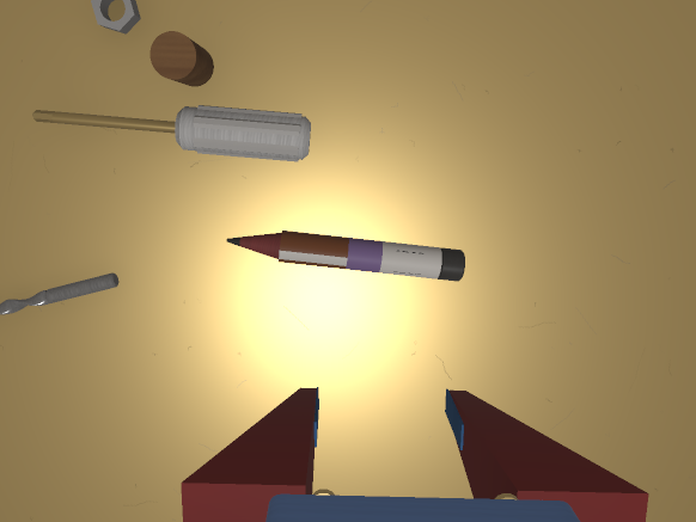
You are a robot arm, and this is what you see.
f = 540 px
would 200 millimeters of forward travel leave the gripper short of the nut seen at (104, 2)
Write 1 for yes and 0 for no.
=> 0
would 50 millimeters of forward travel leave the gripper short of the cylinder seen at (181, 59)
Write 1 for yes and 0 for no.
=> 1
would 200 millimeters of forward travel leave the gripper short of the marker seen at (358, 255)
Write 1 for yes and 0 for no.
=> 0
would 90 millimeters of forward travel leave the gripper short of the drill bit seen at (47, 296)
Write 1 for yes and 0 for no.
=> 1
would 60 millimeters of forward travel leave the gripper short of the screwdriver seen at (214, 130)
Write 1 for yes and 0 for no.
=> 1
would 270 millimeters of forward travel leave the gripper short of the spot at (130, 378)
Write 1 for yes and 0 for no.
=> 0
